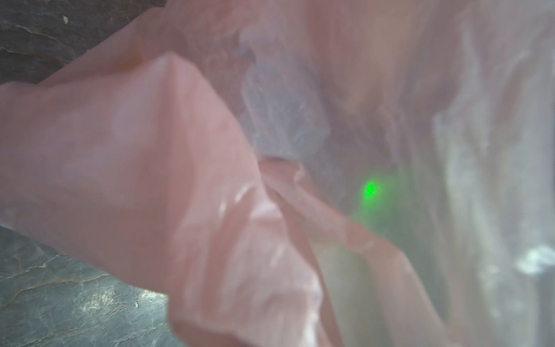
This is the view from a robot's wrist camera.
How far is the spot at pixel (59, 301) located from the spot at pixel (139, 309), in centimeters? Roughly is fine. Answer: Close to 6 cm.
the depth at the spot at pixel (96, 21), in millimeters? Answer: About 189 mm from the camera.
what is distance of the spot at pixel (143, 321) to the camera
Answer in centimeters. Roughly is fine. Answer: I'd say 20 cm.
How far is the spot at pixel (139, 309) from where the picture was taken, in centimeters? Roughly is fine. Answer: It's about 20 cm away.
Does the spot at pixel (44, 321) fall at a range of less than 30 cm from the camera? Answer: yep
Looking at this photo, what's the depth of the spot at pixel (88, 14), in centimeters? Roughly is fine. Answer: About 19 cm.
